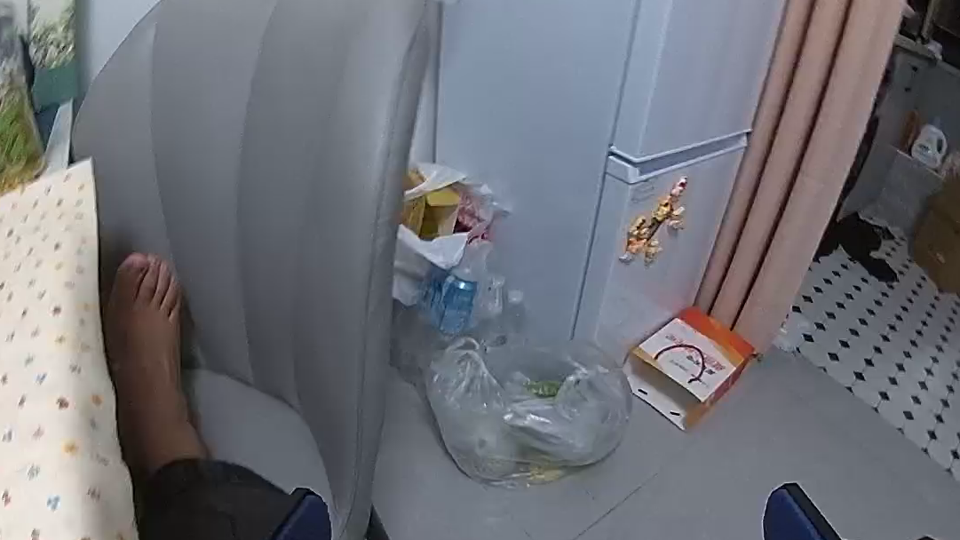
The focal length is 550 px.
Q1. To move the tissue box at column 689, row 361 toward the frame edge it is already nearest, should the wrist yaw left or right?
A1. left

Q2. With the gripper at the image centre, which of its sides is more likely to bump the tissue box at column 689, row 361, left or right?
A2. right

